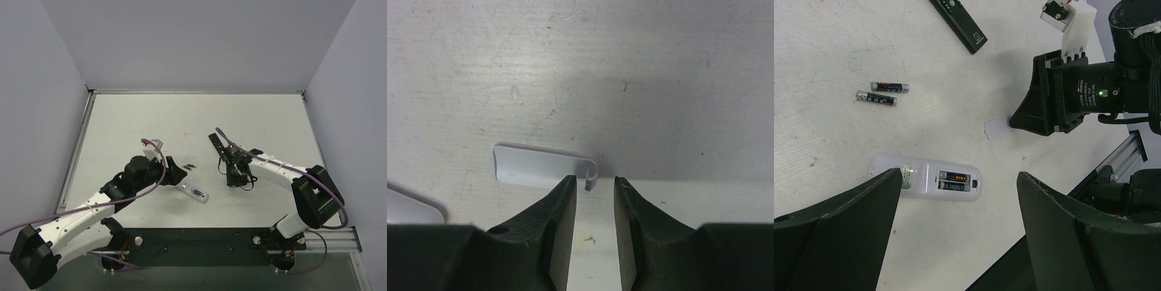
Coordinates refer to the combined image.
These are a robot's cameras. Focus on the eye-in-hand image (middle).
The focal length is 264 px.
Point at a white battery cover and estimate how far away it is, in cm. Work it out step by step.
Position in the image: (537, 168)
Endpoints: (493, 161), (598, 175)
Apparent size = √((598 − 493)² + (175 − 161)²) = 106 px
True size ≈ 6.1 cm
Depth = focal length × true size ÷ apparent size = 264 × 6.1 ÷ 106 = 15.2 cm
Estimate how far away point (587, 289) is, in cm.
22.7
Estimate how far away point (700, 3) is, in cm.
10.4
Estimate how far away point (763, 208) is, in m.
0.17
